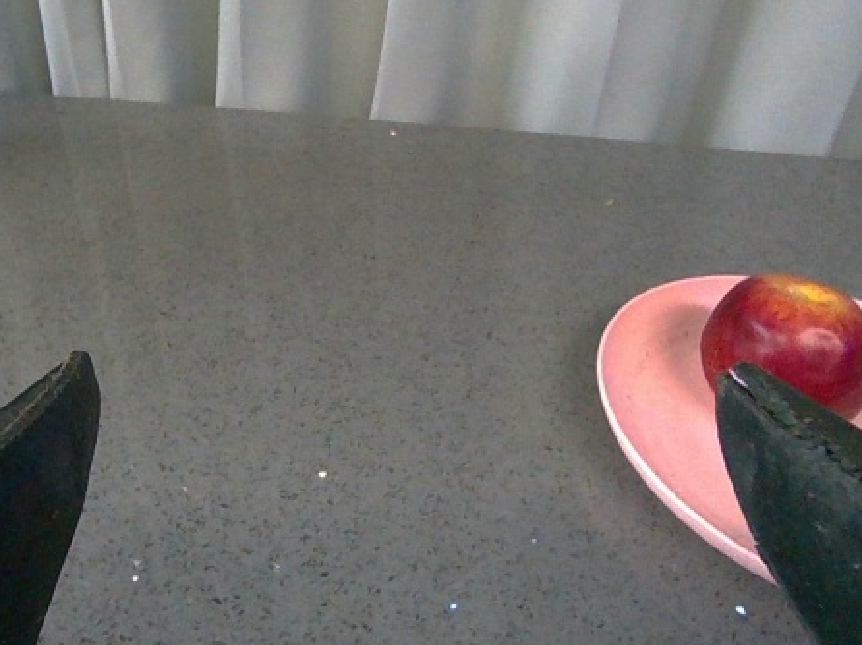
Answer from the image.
The side of the image the apple must move toward to reach the plate at pixel (658, 396) is the left.
Gripper direction (vertical, image) to get closer to the plate at pixel (658, 396): down.
